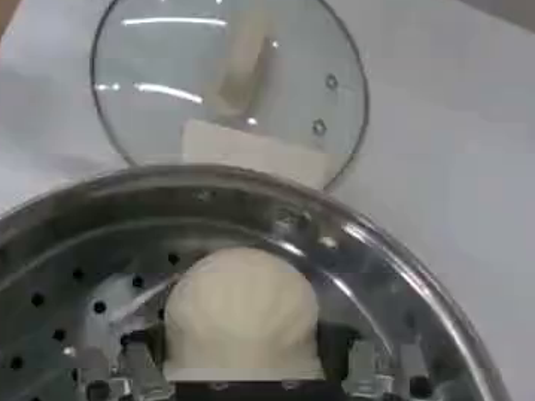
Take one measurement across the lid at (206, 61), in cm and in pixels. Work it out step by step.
Real span ≈ 27.4 cm
Endpoints: (93, 51), (363, 76)
Span in the image = √((363 − 93)² + (76 − 51)²) = 271 px
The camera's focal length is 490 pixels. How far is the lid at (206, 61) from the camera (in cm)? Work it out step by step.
Distance = focal length × real span ÷ span in the image = 490 × 27.4 ÷ 271 = 49.5 cm
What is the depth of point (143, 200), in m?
0.239
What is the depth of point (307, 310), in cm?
19.5
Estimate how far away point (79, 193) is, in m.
0.206
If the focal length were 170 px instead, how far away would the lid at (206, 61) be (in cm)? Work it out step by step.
Distance = focal length × real span ÷ span in the image = 170 × 27.4 ÷ 271 = 17.2 cm
